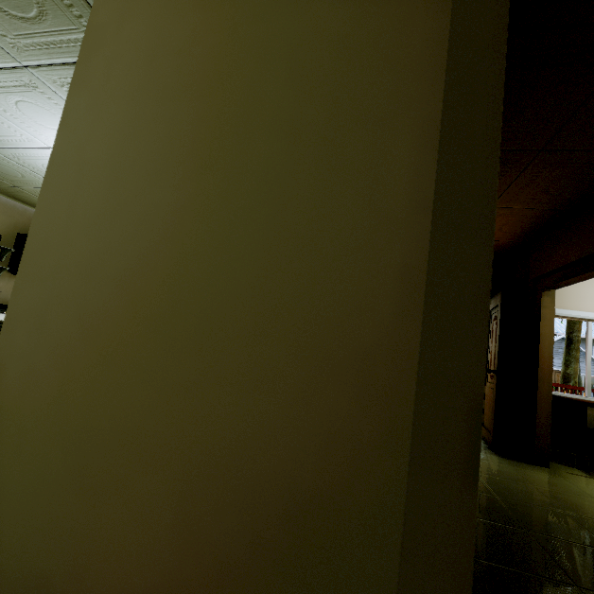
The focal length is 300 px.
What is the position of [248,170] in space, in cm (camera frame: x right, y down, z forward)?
(-10, -26, 63)

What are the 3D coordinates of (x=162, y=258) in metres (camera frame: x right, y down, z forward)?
(-0.28, -0.08, 0.64)

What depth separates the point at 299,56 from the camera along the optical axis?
25.6 inches

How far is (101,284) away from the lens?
660 millimetres

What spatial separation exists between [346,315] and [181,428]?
1.23 feet

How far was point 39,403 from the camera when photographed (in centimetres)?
64

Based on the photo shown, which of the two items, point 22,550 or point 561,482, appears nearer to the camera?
point 22,550

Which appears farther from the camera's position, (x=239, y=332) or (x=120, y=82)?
(x=120, y=82)

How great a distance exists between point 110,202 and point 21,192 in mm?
6453

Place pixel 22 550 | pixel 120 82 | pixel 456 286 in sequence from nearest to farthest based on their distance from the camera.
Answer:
1. pixel 456 286
2. pixel 22 550
3. pixel 120 82

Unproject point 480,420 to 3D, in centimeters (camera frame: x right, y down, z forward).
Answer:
(28, 19, 47)

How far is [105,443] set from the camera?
1.95 ft

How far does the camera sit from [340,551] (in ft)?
1.56

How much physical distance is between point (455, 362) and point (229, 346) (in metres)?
0.39

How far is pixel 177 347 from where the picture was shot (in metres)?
0.60

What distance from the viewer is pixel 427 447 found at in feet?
1.56

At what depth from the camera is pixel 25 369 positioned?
665mm

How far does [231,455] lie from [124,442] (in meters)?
0.22

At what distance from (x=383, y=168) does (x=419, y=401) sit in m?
0.42

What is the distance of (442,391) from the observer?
19.0 inches

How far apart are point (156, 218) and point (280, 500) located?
60cm

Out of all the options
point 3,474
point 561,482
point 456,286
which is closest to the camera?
point 456,286
